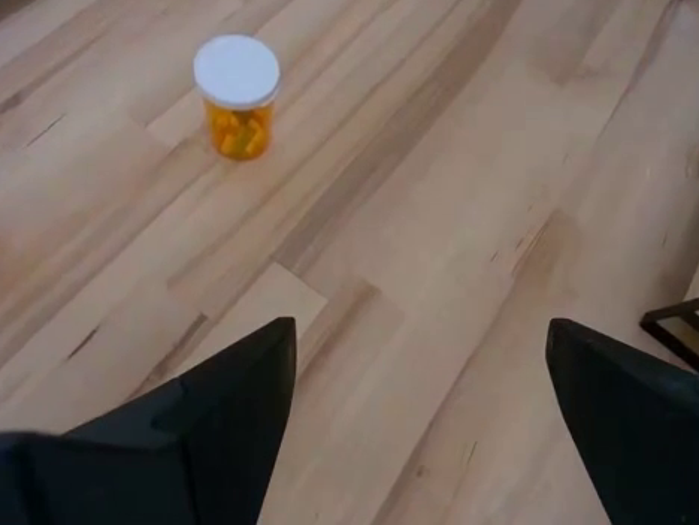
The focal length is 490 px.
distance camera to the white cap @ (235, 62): 26 cm.
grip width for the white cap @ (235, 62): 4 cm.
